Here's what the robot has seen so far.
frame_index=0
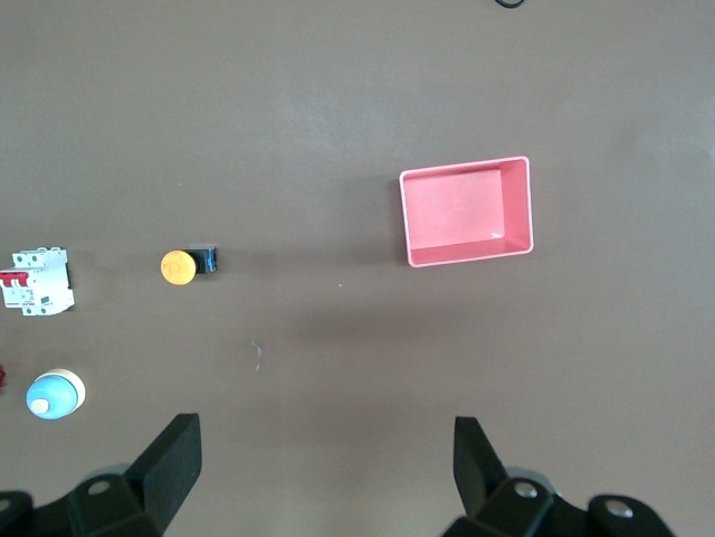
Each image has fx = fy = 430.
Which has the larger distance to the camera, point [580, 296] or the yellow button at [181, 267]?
point [580, 296]
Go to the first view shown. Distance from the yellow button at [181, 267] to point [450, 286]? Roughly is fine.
334 mm
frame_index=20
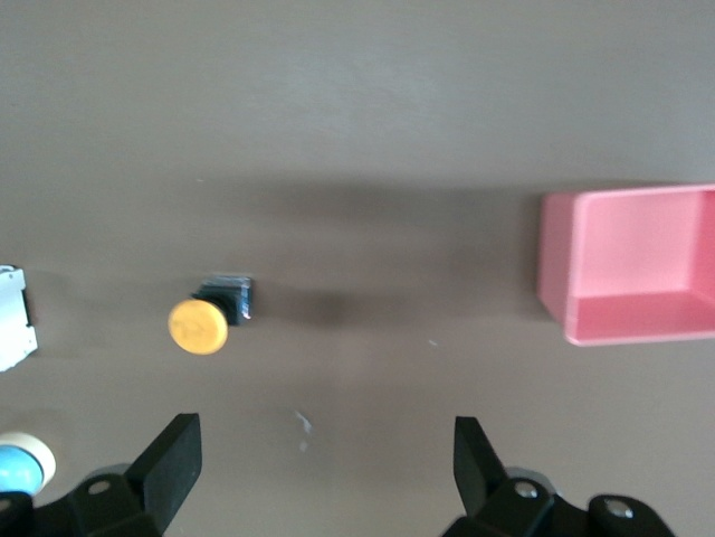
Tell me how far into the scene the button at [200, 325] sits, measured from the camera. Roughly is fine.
292 mm
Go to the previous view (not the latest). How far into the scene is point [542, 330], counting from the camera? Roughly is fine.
591 mm
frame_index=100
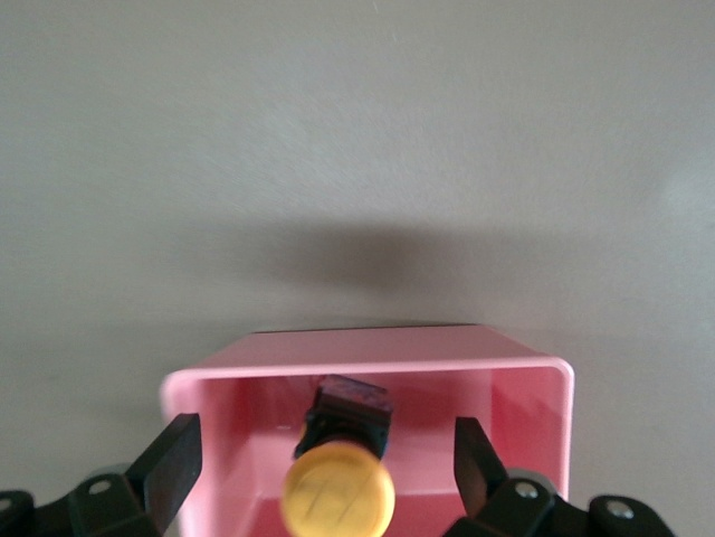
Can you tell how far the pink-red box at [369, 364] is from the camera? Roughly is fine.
158 mm
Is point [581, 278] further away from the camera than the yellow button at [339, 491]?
yes
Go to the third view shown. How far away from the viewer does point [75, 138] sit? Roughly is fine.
213 mm
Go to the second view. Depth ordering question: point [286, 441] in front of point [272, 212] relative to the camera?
no
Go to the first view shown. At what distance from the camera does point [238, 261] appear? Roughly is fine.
562 mm
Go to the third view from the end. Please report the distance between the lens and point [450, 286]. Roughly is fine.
576 mm
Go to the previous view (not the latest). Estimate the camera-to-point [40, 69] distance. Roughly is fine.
319 mm
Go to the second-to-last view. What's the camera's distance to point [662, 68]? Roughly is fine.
328 mm
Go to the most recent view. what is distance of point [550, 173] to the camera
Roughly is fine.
216 mm
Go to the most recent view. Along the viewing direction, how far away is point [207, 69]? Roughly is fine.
209 mm
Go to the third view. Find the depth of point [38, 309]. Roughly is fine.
224 mm
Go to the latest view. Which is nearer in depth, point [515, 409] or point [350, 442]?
point [350, 442]
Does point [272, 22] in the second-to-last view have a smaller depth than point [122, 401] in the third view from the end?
yes
